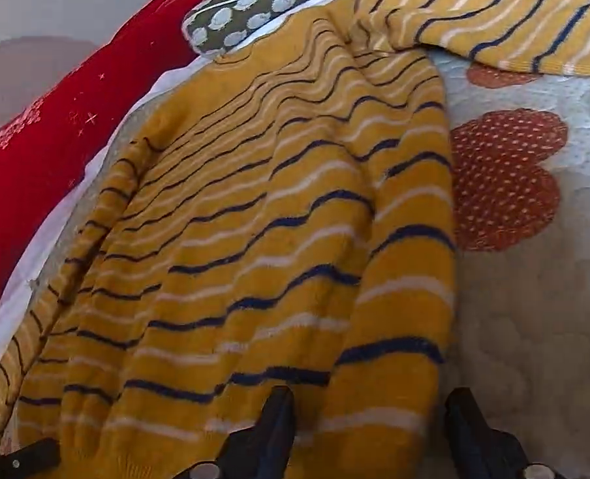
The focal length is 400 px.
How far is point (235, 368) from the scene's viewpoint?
15.6cm

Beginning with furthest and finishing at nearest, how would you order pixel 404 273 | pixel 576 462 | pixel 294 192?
pixel 294 192 → pixel 404 273 → pixel 576 462

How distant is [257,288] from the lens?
7.05 inches

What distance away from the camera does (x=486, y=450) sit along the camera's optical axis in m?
0.072

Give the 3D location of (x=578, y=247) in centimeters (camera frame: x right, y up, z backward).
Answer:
(9.9, 0.0, -11.6)

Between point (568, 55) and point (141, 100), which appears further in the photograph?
point (141, 100)

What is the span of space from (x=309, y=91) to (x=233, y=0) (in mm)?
452

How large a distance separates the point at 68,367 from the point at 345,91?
261 millimetres

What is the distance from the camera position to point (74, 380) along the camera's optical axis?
223 mm

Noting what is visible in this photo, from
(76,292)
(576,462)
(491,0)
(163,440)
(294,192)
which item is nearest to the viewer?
(576,462)

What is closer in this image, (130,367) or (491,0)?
(130,367)

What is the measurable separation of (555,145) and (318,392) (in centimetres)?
14.4

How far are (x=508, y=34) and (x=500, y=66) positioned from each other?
0.038m

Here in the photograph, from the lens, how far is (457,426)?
0.086 metres

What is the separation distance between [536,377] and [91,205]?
1.892 feet

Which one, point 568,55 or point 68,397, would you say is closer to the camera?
point 568,55

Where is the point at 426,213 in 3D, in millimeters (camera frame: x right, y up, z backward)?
(46, 10, -137)

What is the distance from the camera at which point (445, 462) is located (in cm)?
10.0

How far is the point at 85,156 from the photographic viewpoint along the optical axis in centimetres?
74.1

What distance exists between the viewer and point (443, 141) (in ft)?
0.535

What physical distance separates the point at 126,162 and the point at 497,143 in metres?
0.389

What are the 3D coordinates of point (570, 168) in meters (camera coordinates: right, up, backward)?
(0.112, 0.034, -0.137)

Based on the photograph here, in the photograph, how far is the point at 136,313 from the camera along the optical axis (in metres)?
0.257
